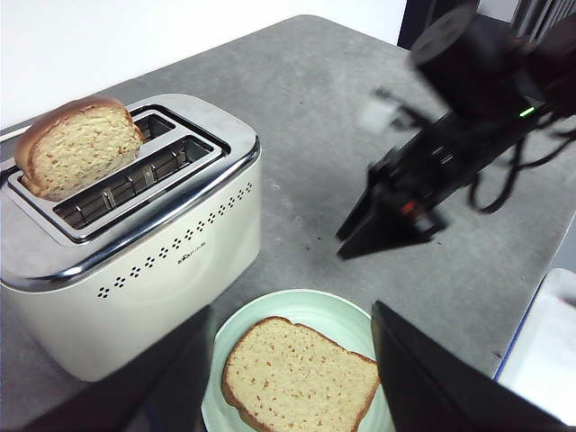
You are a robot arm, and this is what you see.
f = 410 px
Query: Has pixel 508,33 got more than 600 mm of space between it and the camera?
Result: no
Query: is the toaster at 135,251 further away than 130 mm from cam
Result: yes
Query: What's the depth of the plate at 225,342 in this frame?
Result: approx. 443 mm
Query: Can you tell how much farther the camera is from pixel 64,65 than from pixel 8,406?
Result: approx. 331 mm
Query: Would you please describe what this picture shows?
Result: A white toaster with a piece of bread resting on top stands on a grey surface, next to a pale green plate holding a slice of bread, with a black object at the upper right and dark, blurry gripper fingers at the bottom.
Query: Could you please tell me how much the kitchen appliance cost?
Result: I'm sorry, but the photo doesn't show what it cost.
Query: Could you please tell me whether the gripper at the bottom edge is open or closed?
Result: It looks open.
